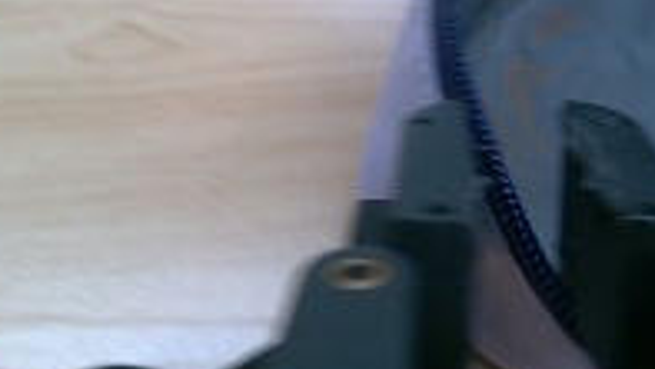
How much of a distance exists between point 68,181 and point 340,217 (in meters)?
0.053

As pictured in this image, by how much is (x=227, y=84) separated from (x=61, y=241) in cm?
4.6

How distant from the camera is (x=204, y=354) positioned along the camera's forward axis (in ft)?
0.442

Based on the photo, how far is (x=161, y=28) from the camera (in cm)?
17.0

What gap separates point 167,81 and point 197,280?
47mm

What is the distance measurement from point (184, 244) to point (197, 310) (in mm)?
14

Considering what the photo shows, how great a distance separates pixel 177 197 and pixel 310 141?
29mm

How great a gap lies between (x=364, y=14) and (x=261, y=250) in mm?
65

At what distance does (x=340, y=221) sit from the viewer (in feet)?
0.486

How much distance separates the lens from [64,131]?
156mm

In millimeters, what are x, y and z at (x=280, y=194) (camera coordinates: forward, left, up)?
(151, 9, -2)

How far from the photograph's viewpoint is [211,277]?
0.465 feet

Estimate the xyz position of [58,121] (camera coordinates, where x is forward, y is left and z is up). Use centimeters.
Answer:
(15.7, 5.4, 1.3)

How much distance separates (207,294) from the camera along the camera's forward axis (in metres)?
0.140

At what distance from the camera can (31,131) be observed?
0.155m

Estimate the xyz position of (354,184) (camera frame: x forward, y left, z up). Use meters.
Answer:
(0.151, -0.006, 0.000)

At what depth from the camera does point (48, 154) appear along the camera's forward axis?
0.502 feet

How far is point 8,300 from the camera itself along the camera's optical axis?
0.455 feet
